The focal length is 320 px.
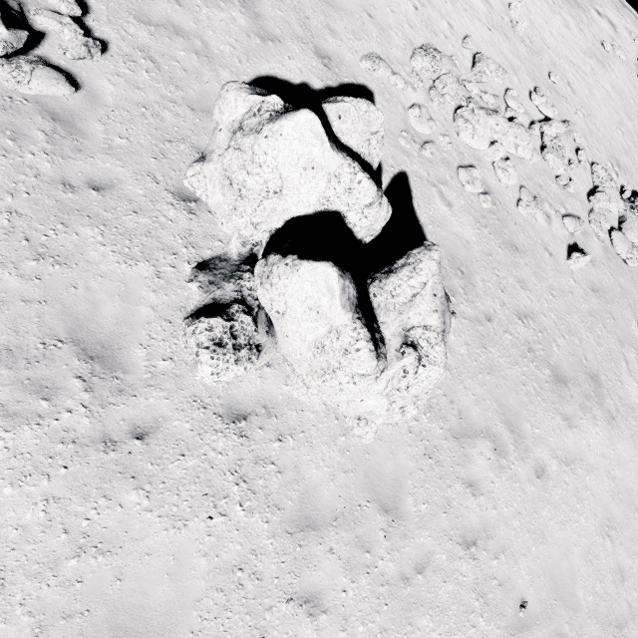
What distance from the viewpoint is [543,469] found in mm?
8367

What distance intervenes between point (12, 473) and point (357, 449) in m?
5.17

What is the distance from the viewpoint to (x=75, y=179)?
530 cm

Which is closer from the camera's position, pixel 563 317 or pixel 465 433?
pixel 465 433

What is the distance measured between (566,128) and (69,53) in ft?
53.1

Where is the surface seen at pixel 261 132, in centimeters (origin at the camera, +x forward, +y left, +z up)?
(493, 89, 289)

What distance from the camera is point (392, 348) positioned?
516 cm

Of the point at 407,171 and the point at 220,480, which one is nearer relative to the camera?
the point at 220,480

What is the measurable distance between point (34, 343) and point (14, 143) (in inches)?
130

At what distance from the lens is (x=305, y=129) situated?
4.61 m

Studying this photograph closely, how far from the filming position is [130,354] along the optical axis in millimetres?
4977

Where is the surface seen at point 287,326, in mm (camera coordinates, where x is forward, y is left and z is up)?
(5289, 521, -124)

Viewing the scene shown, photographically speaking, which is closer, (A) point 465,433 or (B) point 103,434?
(B) point 103,434

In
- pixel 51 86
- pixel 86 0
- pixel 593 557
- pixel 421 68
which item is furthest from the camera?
pixel 421 68

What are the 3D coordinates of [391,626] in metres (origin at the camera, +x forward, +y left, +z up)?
(5.76, -1.30, -5.55)

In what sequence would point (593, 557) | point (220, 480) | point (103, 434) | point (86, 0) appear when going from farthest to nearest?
point (593, 557) → point (86, 0) → point (220, 480) → point (103, 434)

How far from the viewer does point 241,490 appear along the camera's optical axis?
517 cm

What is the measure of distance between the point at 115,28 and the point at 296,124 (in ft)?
16.8

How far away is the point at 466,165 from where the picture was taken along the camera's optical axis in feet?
32.8

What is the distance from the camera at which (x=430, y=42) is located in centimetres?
1095

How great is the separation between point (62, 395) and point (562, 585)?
11444mm

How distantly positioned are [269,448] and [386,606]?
3657mm

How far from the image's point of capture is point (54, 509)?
4.13 meters
